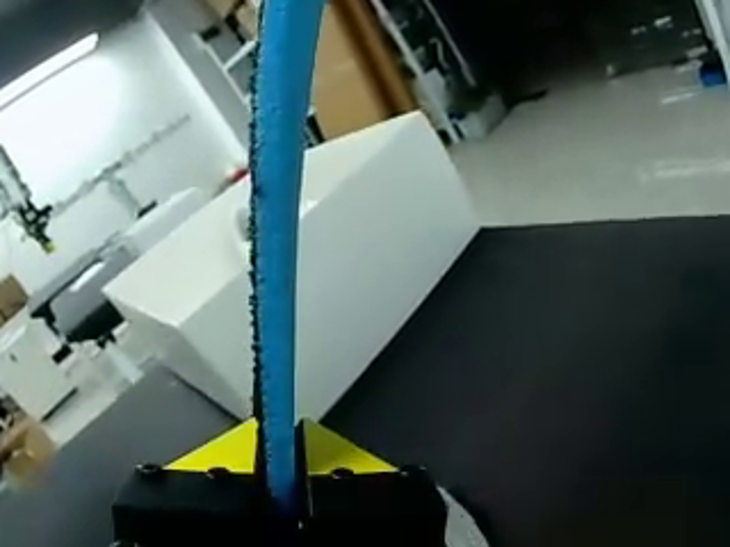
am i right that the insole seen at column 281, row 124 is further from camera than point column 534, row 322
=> no
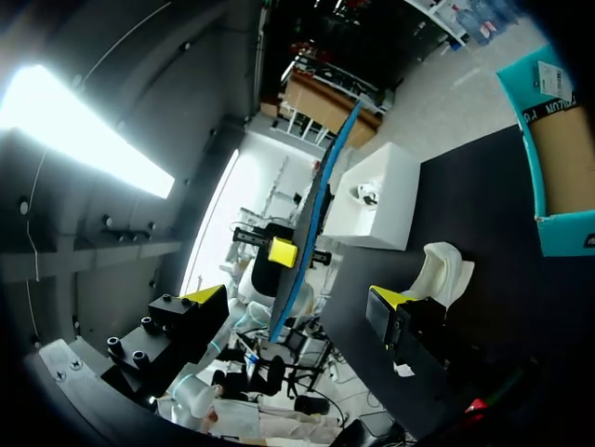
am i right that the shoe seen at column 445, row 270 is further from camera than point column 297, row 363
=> no
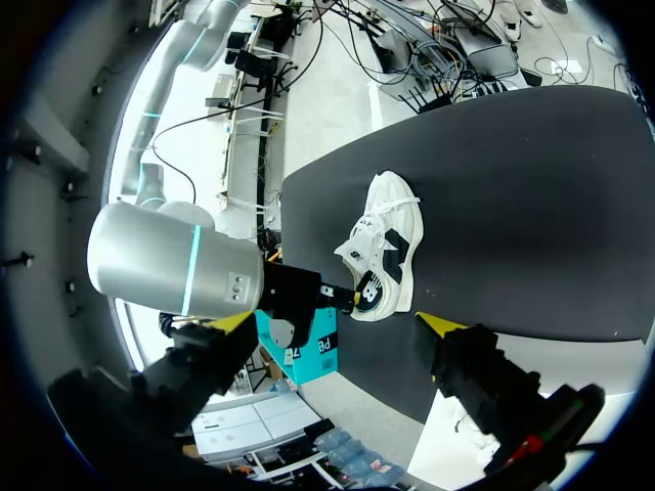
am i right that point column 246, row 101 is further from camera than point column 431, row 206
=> yes
